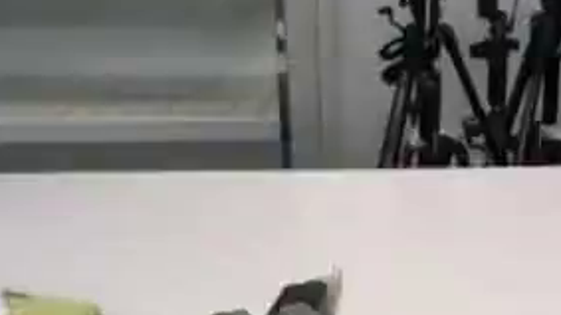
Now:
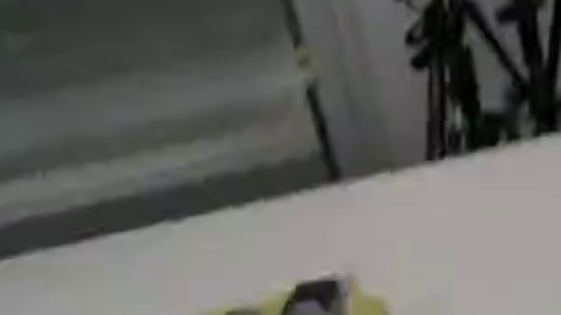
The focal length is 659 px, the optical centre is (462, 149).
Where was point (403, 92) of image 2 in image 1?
[367, 100]
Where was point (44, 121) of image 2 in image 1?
[5, 53]
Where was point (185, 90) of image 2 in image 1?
[155, 53]
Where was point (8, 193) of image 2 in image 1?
out of view
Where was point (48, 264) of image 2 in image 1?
out of view
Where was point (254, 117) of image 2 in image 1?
[220, 93]
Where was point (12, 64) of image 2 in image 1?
out of view
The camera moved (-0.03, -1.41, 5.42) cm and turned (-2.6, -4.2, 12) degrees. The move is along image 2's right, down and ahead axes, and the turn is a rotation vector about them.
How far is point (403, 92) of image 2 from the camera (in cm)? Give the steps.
Same point in image 1: (367, 100)
Lens distortion: small
With the camera's turn undone = (367, 100) rotated by (2.6, 4.2, -12) degrees = (404, 86)
Shift in y = 86 - 92 = -6 px, too small to triangulate
Estimated depth ≈ 169.6 cm
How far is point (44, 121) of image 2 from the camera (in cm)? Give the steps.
Same point in image 1: (5, 53)
Lens distortion: too large to triangulate
Estimated depth ≈ 147.2 cm
